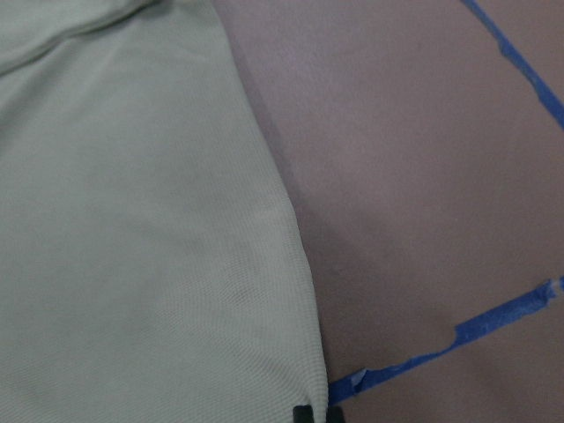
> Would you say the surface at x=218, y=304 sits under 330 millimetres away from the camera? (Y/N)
Y
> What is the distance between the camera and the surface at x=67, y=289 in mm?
258 millimetres
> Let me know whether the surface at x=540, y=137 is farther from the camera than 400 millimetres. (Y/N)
N
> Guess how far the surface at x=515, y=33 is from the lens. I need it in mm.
268 millimetres
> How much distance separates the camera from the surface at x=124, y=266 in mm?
257 millimetres
